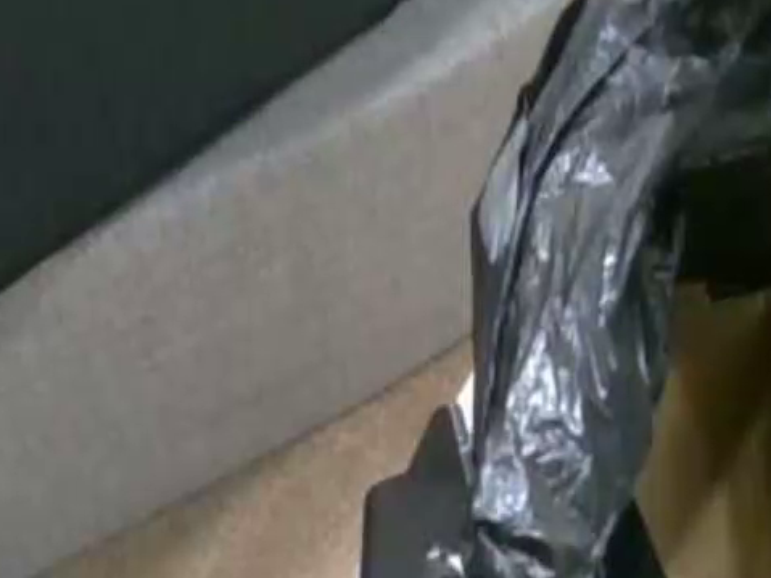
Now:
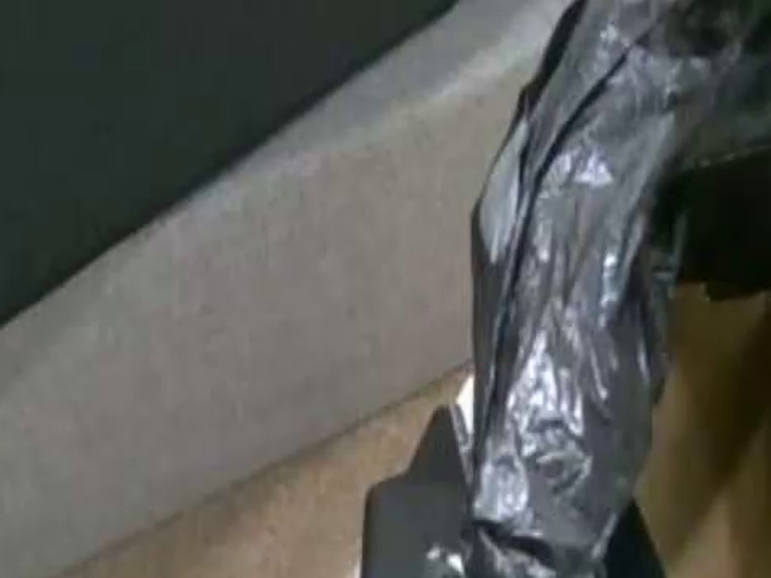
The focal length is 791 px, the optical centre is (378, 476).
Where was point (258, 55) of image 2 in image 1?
[190, 62]
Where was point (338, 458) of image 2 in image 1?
[291, 467]
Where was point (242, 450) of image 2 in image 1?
[191, 462]
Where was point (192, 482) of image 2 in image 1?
[141, 496]
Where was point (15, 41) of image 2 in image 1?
out of view
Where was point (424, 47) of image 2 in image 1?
[364, 51]
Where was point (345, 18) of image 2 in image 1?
[280, 24]
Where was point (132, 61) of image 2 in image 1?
[57, 71]
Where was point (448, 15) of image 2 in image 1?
[388, 18]
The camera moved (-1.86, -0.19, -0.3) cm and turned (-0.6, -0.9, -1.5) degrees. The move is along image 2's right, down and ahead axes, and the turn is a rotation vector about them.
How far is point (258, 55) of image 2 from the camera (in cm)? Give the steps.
Match in image 1: (190, 62)
Lens distortion: small, but non-square pixels can throw off triangulation
Depth by eye ≈ 31.7 cm
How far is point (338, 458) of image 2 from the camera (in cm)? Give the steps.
Match in image 1: (291, 467)
Lens distortion: small
Corrected for the turn = (291, 467) rotated by (0.6, 0.9, 1.5) degrees = (304, 457)
Parallax in x = 304 - 338 = -34 px
Pixels from centre = 304 - 378 = -74 px
Depth = (focal length * move right - pixels from centre * move ahead) / parallax = (791 * (-1.86) - (-74) * (-0.3)) / (-34) = (-1471.26 - 22.2) / (-34) = -1493.46 / (-34) = 43.9 cm
